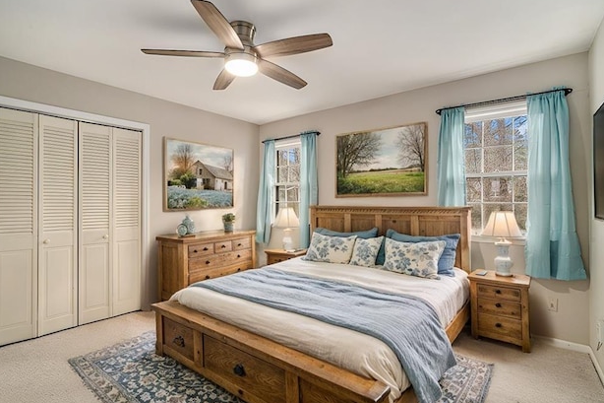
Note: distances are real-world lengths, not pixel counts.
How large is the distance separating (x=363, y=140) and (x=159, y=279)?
10.6 ft

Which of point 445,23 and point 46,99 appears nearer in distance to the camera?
point 445,23

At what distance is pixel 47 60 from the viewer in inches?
117

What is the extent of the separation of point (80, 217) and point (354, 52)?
333 cm

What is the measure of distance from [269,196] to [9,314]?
3299 millimetres

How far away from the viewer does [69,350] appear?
9.28 feet

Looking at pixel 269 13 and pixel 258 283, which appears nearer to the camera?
pixel 269 13

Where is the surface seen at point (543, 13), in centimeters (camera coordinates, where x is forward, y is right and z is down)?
(222, 174, -135)

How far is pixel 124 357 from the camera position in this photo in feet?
8.78

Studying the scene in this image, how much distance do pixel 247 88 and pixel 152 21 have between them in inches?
57.0

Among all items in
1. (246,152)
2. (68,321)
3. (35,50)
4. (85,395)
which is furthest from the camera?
(246,152)

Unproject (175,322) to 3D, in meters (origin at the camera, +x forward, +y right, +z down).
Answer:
(2.55, -1.04, 0.99)

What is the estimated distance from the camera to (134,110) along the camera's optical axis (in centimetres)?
382

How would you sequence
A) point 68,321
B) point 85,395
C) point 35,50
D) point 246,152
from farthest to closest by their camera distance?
point 246,152 > point 68,321 > point 35,50 > point 85,395

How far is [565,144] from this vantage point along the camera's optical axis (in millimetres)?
2746

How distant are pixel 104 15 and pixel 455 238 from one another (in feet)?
11.8

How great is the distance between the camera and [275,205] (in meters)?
5.22

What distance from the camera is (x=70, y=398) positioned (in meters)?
2.13

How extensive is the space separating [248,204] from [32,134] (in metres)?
2.88

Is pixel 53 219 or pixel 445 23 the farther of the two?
pixel 53 219

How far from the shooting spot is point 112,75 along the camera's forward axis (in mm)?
3294

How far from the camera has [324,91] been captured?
377cm

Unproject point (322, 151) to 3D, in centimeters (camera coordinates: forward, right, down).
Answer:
(457, 30, -74)
